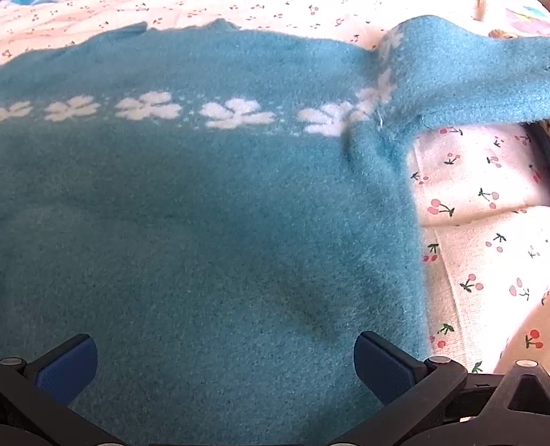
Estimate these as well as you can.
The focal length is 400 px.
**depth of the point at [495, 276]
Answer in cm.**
It's roughly 18.5cm from the lens.

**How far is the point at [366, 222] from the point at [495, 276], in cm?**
7.8cm or so.

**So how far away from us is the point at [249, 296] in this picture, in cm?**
Roughly 18.4cm.

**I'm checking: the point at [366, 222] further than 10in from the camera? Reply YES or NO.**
NO

